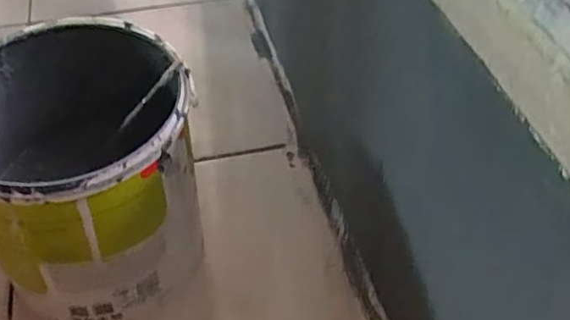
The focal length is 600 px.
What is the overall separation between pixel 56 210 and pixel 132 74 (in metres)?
0.155

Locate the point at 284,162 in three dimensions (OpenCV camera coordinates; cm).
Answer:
(-0.1, 0.2, 66.2)

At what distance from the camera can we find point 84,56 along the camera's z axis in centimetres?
49.1

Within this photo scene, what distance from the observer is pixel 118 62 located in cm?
49.1

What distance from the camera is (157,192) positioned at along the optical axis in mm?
425

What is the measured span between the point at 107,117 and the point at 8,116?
0.278 feet

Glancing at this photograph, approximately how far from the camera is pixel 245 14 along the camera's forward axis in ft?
2.770

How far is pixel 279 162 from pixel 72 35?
26.7cm

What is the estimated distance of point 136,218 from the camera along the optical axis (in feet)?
1.405

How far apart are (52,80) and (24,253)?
156 millimetres

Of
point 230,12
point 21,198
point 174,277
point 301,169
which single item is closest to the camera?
point 21,198

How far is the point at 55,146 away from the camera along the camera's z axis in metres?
0.536

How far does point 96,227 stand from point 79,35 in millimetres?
166

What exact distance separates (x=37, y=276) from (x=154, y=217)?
0.338ft

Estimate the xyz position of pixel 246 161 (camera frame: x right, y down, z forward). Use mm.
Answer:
(-43, 1, 663)

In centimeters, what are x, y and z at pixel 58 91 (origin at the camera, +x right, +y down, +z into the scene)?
(-19.5, -5.9, 51.2)

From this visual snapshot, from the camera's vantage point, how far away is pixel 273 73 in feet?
2.477

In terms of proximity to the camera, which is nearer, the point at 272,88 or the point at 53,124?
the point at 53,124

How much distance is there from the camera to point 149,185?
0.414 meters

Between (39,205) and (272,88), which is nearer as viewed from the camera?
(39,205)

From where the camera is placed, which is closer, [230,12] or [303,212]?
[303,212]

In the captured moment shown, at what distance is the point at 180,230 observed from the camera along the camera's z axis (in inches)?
19.32

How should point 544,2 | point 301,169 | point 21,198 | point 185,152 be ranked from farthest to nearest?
point 301,169 → point 185,152 → point 21,198 → point 544,2
